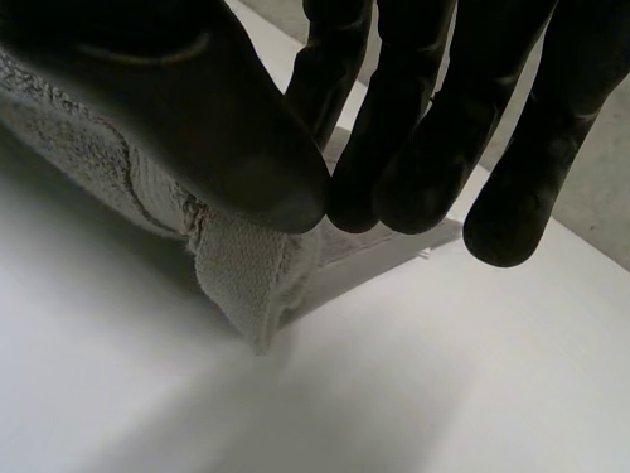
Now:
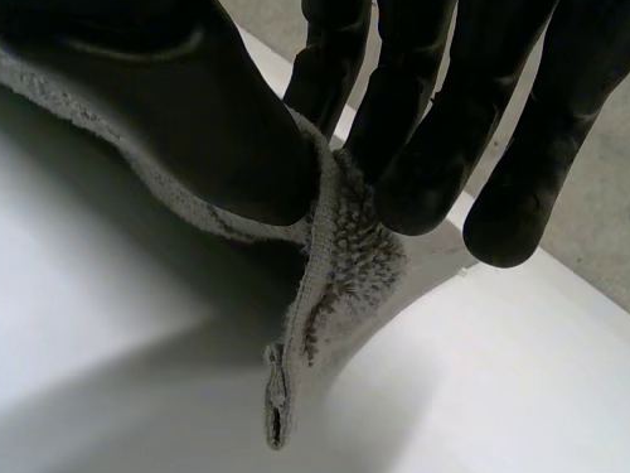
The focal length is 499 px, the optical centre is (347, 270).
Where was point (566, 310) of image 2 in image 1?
[557, 288]
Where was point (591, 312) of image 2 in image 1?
[592, 287]
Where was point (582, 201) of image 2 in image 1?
[594, 164]
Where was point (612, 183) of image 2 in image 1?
[627, 143]
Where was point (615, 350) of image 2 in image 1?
[609, 329]
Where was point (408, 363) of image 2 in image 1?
[317, 365]
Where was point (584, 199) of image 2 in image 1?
[596, 163]
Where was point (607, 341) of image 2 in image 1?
[603, 319]
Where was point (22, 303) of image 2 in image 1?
out of view
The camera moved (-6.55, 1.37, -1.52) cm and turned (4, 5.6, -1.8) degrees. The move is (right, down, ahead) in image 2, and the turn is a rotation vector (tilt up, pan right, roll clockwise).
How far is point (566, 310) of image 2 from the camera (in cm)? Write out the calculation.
Match in image 1: (557, 288)
Lens distortion: small
Without the rotation = (557, 288) rotated by (-4, -5.6, 1.8) degrees = (501, 327)
Disparity in x = 501 - 566 = -65 px
Pixels from centre = 501 - 347 = 154 px
Depth = (focal length * move right - pixels from centre * move ahead) / disparity = (499 * (-6.55) - 154 * (-1.52)) / (-65) = (-3268.45 - (-234.08)) / (-65) = -3034.37 / (-65) = 46.7 cm
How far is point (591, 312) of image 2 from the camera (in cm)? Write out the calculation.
Match in image 1: (592, 287)
Lens distortion: small
Without the rotation = (592, 287) rotated by (-4, -5.6, 1.8) degrees = (534, 327)
Disparity in x = 534 - 591 = -57 px
Pixels from centre = 534 - 347 = 187 px
Depth = (focal length * move right - pixels from centre * move ahead) / disparity = (499 * (-6.55) - 187 * (-1.52)) / (-57) = (-3268.45 - (-284.24)) / (-57) = -2984.21 / (-57) = 52.4 cm
